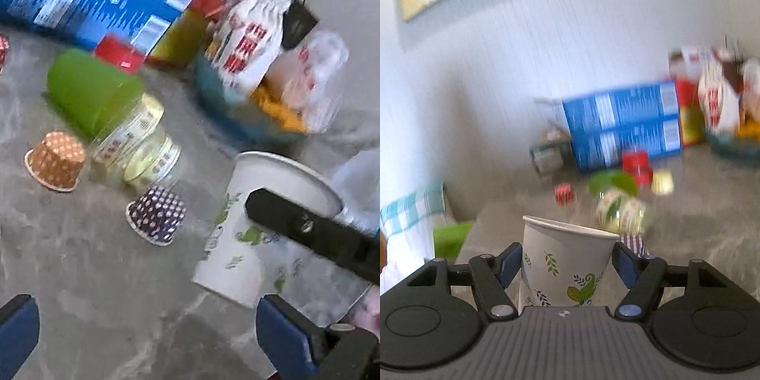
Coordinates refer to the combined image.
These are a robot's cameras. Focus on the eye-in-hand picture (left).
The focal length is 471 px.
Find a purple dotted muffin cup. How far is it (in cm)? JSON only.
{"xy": [158, 214], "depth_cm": 39.9}
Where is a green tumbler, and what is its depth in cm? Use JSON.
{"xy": [91, 90], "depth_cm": 44.9}
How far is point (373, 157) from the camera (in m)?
0.800
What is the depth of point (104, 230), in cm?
37.8
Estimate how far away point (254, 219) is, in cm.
22.9
